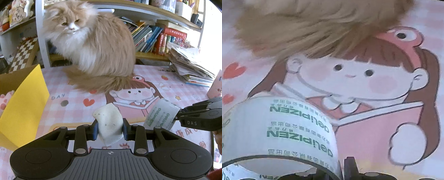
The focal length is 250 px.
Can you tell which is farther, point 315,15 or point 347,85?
point 315,15

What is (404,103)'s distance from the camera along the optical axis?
0.812ft

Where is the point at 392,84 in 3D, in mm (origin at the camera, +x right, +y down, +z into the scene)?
(64, -6, 268)

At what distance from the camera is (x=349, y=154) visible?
216 mm

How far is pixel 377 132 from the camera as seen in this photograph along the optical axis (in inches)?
9.00

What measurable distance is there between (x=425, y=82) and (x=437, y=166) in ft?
0.33

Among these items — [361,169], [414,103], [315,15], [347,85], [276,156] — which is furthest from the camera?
[315,15]

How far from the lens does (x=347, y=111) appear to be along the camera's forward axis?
0.818 feet

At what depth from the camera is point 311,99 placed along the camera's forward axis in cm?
26.6

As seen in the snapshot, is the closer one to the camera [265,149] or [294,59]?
[265,149]

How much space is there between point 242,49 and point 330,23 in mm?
134

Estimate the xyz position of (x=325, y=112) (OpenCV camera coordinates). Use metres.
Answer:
(-0.008, 0.022, 0.251)

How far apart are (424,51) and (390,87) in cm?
8.0

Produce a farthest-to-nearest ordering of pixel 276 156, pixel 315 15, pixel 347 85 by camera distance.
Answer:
1. pixel 315 15
2. pixel 347 85
3. pixel 276 156

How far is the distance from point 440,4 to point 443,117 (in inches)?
9.47

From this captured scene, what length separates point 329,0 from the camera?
289 mm

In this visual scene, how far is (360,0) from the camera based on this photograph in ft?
0.96

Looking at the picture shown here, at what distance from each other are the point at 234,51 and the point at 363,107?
0.21 metres

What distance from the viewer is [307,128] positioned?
12.2 centimetres

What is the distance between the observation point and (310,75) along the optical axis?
11.48 inches

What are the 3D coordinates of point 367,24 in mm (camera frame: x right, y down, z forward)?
(45, -85, 317)

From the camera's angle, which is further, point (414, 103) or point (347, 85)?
point (347, 85)

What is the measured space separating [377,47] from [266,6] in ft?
0.50
